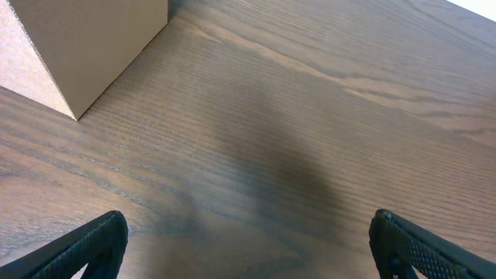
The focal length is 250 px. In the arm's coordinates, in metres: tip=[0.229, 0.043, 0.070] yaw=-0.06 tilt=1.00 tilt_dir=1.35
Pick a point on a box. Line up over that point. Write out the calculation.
Box: at (73, 41)
Where the gripper would land: (214, 256)
Offset right in the picture ≈ -0.103 m
Offset up in the picture ≈ 0.109 m
Picture right, in the arm's axes = (cos(yaw), sin(yaw)) = (cos(-0.06), sin(-0.06)) = (0.998, -0.060)
Picture up, in the arm's axes = (-sin(yaw), cos(yaw)) = (0.060, 0.998)
Move = offset right × picture right + offset up × picture up = -0.103 × (0.998, -0.060) + 0.109 × (0.060, 0.998) = (-0.096, 0.115) m
New position = tip + move = (0.229, 0.043) + (-0.096, 0.115) = (0.133, 0.158) m
Length of the move = √((-0.096)² + 0.115²) = 0.150 m
Already lined up (within 0.02 m)? 0.150 ≥ 0.02, so no
